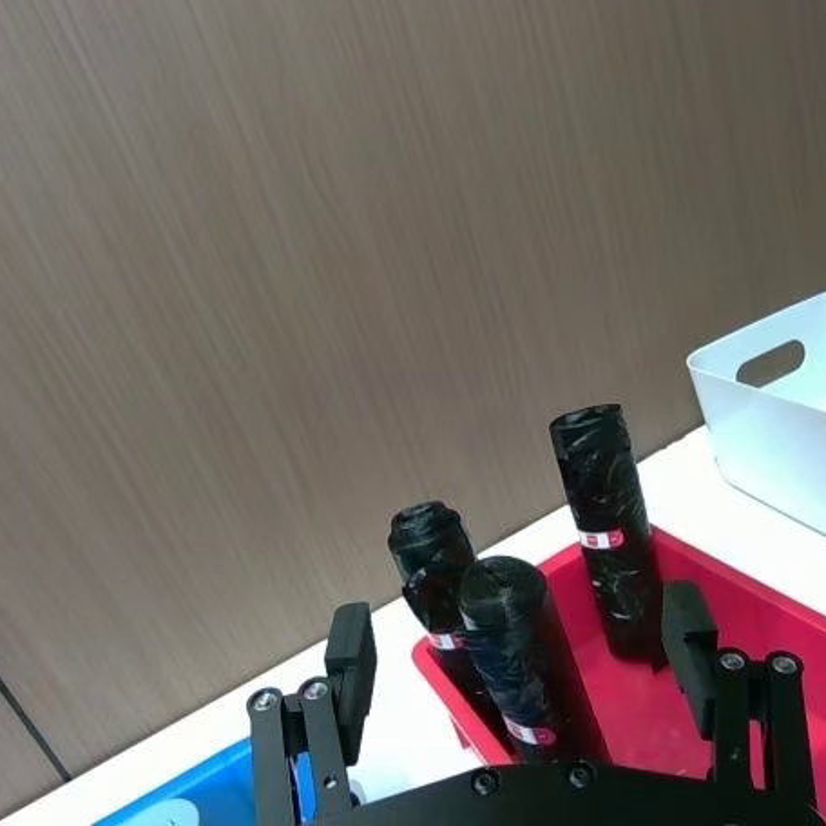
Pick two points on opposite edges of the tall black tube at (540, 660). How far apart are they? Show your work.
Real size ≈ 4.0 cm
Edge pixels: (487, 680), (570, 650)
Apparent size = sqrt((570 - 487)^2 + (680 - 650)^2) = 88 px
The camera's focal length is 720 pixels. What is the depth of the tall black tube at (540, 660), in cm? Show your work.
Distance = focal length * real size / apparent size = 720 * 4.0 / 88 = 32.7 cm
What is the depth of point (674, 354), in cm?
69.8
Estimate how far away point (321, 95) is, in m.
0.512
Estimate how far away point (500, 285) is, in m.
0.602
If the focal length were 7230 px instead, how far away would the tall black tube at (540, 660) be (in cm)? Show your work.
Distance = focal length * real size / apparent size = 7230 * 4.0 / 88 = 328.6 cm
